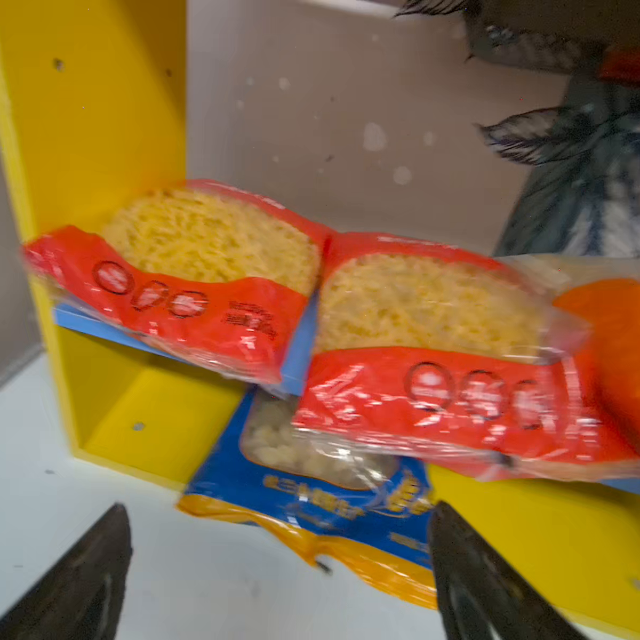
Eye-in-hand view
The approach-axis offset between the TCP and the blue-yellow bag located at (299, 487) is 0.110 metres.
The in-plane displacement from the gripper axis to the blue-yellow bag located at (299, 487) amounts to 0.016 metres right and 0.126 metres down.
